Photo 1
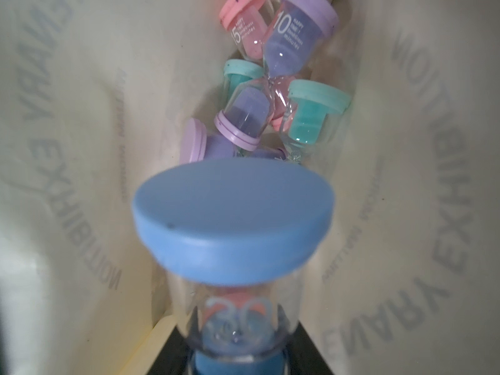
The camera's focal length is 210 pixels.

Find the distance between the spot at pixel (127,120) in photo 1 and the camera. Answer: Approximately 128 millimetres.
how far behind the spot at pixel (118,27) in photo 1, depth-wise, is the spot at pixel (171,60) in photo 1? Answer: My estimate is 40 millimetres.
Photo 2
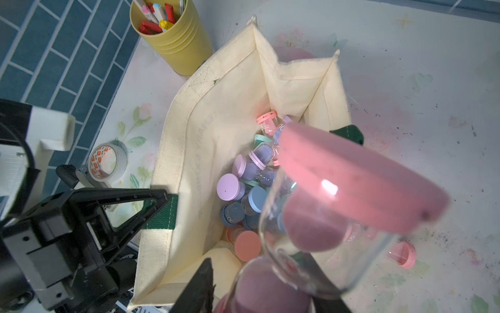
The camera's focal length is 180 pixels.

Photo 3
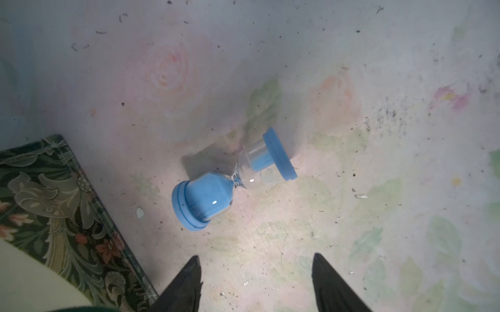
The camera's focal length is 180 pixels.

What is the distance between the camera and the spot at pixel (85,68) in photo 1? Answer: About 97 millimetres.
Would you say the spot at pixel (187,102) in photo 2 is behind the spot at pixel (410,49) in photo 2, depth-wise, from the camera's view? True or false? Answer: False
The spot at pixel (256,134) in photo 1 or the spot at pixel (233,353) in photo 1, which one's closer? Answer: That would be the spot at pixel (233,353) in photo 1.
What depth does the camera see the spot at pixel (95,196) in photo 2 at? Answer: It's about 157 millimetres away.
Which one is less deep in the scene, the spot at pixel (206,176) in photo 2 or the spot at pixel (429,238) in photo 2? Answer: the spot at pixel (206,176) in photo 2
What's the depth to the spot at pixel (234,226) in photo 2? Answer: About 330 millimetres.
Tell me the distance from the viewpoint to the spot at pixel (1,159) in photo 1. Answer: Roughly 68 millimetres from the viewpoint.
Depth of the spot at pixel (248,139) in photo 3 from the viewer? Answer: Depth: 168 millimetres.
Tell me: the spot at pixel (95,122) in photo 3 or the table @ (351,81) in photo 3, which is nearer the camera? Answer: Looks like the table @ (351,81) in photo 3.
